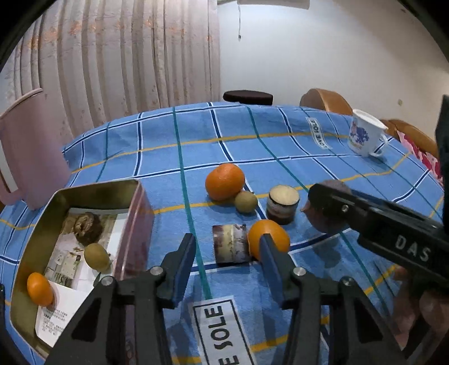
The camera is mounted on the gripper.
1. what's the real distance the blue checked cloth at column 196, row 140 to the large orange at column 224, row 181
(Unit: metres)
0.168 metres.
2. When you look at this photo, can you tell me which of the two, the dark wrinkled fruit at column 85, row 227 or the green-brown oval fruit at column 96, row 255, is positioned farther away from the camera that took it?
The dark wrinkled fruit.
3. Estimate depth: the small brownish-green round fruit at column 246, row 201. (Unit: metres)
0.179 metres.
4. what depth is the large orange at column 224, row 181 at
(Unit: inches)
7.2 inches.
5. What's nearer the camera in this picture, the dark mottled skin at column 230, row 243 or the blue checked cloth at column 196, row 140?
The dark mottled skin.
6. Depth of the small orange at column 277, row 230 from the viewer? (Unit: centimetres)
13.6 centimetres.
